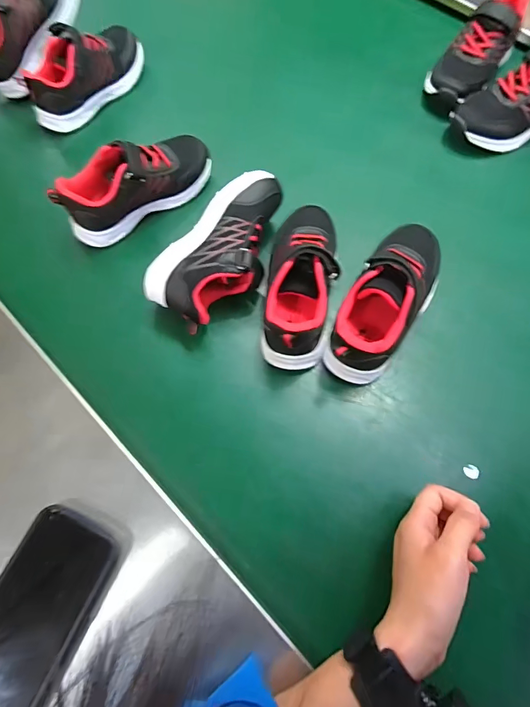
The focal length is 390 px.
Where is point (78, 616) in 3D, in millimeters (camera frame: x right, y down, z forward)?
(-148, 209, 311)

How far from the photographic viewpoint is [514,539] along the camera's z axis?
1.171ft

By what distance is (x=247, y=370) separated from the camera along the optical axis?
0.424 meters

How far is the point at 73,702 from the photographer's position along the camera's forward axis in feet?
0.935

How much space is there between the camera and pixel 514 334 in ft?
1.456

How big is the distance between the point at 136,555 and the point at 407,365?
0.317 m

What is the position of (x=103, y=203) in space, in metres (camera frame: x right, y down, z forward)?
(-0.180, -0.167, 0.437)

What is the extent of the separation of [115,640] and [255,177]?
442 mm

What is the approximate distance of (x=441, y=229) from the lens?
0.484 metres

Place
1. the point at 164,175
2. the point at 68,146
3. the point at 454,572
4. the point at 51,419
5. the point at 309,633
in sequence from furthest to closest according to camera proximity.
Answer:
1. the point at 68,146
2. the point at 164,175
3. the point at 51,419
4. the point at 309,633
5. the point at 454,572

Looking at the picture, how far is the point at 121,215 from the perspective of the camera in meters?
0.460

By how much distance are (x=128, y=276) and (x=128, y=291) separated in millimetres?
20

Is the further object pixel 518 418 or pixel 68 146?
pixel 68 146

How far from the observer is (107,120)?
0.556 meters

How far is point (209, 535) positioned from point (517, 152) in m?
0.596

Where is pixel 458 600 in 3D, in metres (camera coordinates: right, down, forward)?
(0.130, 0.165, 0.262)

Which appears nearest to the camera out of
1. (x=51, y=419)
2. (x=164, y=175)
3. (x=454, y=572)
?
(x=454, y=572)

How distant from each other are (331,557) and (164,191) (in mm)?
431

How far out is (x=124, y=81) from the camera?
0.569 m

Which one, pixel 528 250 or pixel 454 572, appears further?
pixel 528 250

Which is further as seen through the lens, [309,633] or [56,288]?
[56,288]

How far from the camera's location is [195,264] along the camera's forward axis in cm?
39.1

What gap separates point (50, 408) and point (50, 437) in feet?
0.094
